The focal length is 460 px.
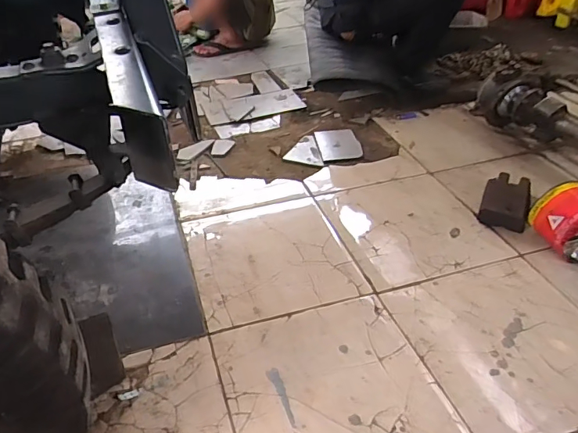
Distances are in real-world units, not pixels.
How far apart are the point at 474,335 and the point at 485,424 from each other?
205mm

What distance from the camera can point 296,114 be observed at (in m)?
1.86

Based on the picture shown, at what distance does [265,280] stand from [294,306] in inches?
4.28

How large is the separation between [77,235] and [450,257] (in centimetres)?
101.4

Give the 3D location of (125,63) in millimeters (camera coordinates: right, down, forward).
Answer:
(-212, -198, 587)

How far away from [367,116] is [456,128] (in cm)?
31.7

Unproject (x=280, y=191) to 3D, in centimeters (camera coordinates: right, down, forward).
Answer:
(-2.8, -7.9, 144.7)

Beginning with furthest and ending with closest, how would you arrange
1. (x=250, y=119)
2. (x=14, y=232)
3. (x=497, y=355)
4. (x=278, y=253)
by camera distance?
1. (x=250, y=119)
2. (x=278, y=253)
3. (x=497, y=355)
4. (x=14, y=232)

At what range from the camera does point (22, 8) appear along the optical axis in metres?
1.34

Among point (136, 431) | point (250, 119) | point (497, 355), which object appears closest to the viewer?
point (136, 431)

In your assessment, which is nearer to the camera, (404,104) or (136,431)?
(136,431)

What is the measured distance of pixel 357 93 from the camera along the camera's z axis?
1.95 metres

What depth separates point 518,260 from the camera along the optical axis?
3.993 feet

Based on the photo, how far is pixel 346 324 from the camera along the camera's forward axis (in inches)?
41.80

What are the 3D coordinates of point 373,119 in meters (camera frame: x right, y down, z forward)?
(0.317, -0.368, 1.788)

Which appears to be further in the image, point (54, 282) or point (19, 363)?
point (54, 282)

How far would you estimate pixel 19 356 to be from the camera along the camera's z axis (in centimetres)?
45.4

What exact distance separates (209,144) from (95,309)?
79.5cm

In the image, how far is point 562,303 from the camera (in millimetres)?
1105

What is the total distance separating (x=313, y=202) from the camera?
140.9 centimetres

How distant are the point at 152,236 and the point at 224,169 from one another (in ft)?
1.29

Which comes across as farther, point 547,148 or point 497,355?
point 547,148

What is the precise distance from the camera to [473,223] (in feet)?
4.31
